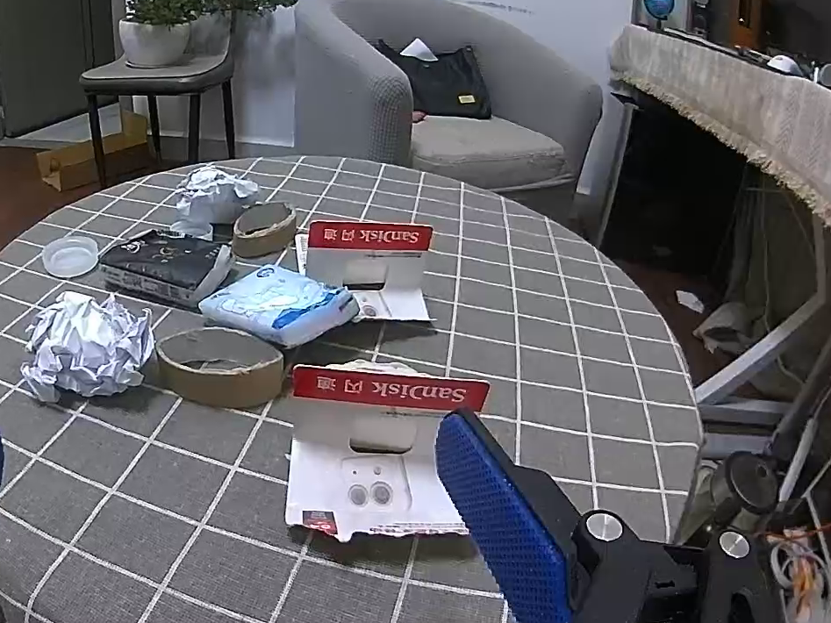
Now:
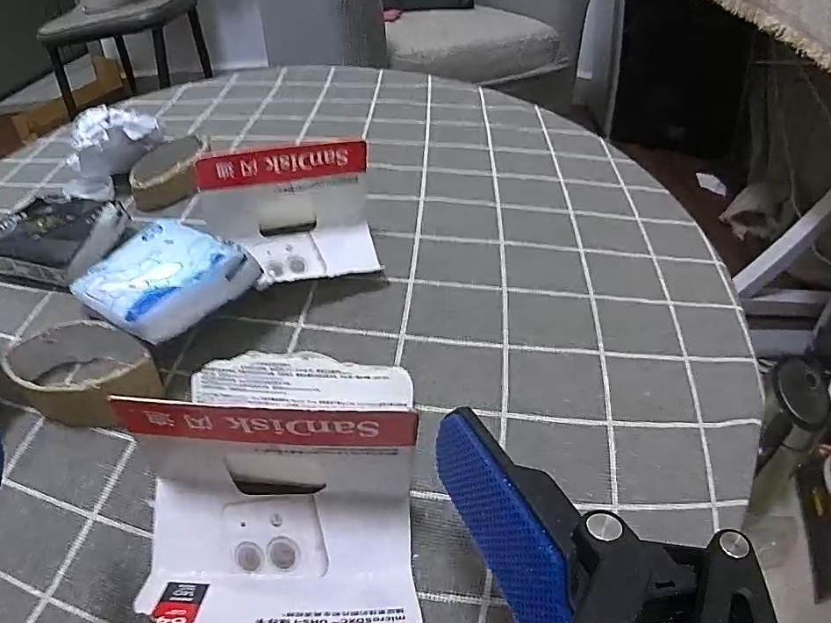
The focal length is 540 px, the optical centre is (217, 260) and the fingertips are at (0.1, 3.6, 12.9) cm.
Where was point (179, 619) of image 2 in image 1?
[325, 525]
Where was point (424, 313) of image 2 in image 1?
[462, 355]
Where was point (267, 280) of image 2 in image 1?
[360, 316]
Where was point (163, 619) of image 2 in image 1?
[314, 526]
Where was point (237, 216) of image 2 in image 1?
[331, 269]
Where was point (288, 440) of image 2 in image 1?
[407, 404]
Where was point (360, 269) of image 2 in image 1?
[419, 319]
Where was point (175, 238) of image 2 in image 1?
[287, 278]
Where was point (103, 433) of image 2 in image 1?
[235, 412]
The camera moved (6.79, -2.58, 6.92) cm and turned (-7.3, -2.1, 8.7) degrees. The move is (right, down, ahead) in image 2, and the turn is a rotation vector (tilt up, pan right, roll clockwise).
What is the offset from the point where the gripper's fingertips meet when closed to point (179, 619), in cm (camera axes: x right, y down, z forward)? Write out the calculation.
Same point in image 1: (325, 525)
Lens distortion: too large to triangulate
Depth ~ 11.5 cm
Right of the camera ~ -1.0 cm
Down from the camera ~ 9.1 cm
From the fingertips = (right, down, depth) - fingertips = (-1.0, 9.1, 11.5) - (0.1, 3.6, 12.9) = (-1.1, 5.5, -1.4) cm
Would closing now pinch that exact spot? no
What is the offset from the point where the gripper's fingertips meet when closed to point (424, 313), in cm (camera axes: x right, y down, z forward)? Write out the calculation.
Same point in image 1: (462, 355)
Lens distortion: too large to triangulate
Depth ~ 20.2 cm
Right of the camera ~ 8.2 cm
Down from the camera ~ 2.1 cm
From the fingertips = (right, down, depth) - fingertips = (8.2, 2.1, 20.2) - (0.1, 3.6, 12.9) = (8.1, -1.5, 7.3) cm
Would closing now pinch that exact spot? no
